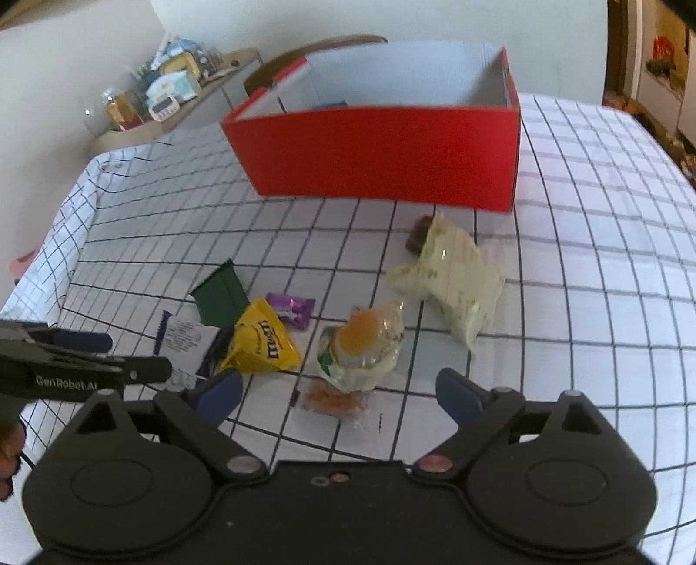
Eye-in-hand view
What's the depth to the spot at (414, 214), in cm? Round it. approx. 29 centimeters
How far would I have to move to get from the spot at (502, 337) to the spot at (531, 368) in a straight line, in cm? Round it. approx. 3 centimeters
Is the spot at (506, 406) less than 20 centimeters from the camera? yep
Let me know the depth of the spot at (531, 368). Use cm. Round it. approx. 18 centimeters
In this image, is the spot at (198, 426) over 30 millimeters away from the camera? yep
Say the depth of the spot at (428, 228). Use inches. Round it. approx. 9 inches
